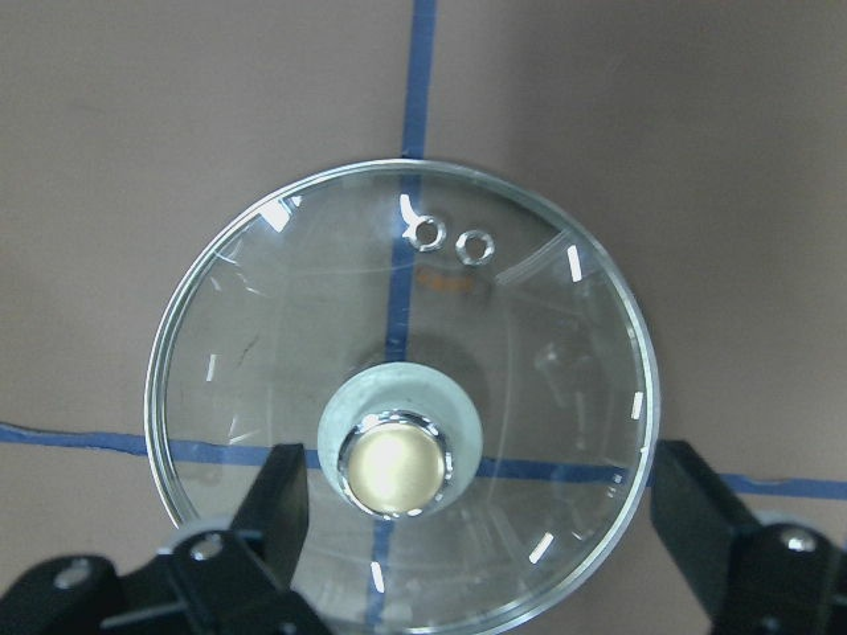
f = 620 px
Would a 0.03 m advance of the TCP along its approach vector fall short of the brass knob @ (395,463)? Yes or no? yes
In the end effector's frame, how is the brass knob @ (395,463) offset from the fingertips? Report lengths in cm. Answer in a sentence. Using the gripper's own axes, the move from the fingertips to the brass knob @ (395,463) is 2.7 cm left, 2.6 cm down and 5.5 cm forward.
